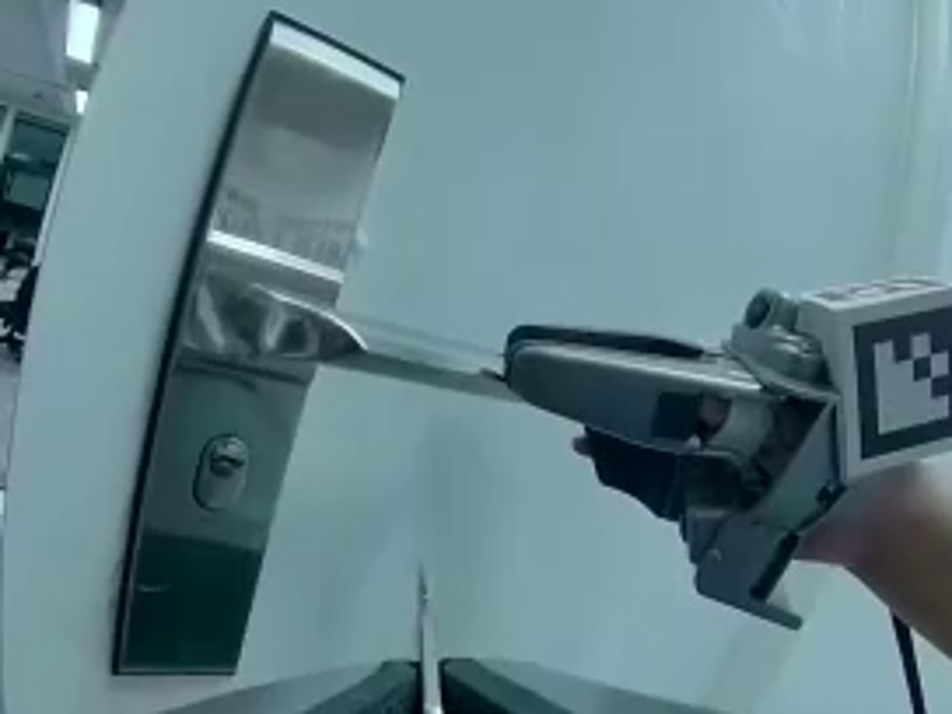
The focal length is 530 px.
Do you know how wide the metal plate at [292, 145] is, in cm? Around 6.8cm, I'd say.
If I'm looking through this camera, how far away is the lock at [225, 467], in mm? 238mm from the camera.
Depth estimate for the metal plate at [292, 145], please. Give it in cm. About 21.1cm from the camera.
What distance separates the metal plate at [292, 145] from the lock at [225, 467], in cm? roughly 14.9cm
